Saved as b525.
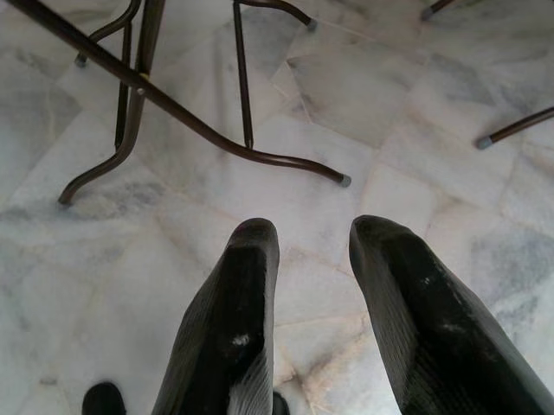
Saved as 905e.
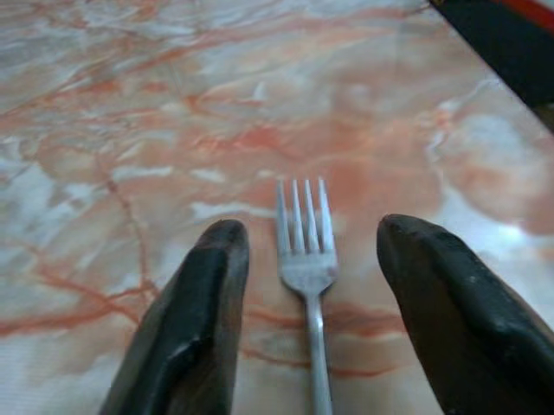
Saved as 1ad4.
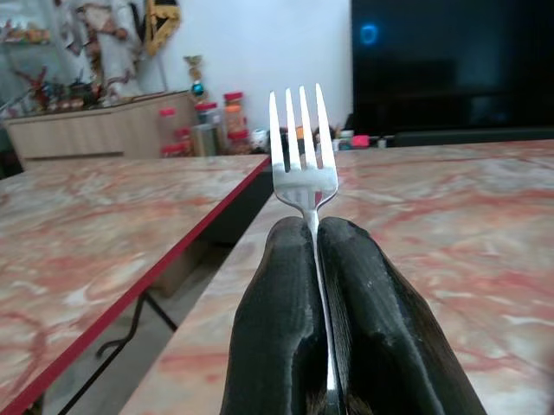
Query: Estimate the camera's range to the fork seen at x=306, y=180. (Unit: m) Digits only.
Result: 0.124
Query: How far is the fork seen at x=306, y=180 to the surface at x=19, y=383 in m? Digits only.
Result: 0.368
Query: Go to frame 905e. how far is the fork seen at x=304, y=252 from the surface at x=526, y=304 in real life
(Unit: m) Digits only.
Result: 0.092
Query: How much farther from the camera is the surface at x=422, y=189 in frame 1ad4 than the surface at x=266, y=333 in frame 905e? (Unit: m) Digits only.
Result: 0.513
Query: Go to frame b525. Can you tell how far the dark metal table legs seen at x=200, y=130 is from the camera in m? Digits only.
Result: 0.574
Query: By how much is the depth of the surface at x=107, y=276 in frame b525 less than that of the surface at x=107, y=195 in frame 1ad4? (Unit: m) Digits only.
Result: 0.129
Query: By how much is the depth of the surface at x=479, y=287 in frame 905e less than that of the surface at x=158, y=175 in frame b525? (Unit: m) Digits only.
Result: 0.746
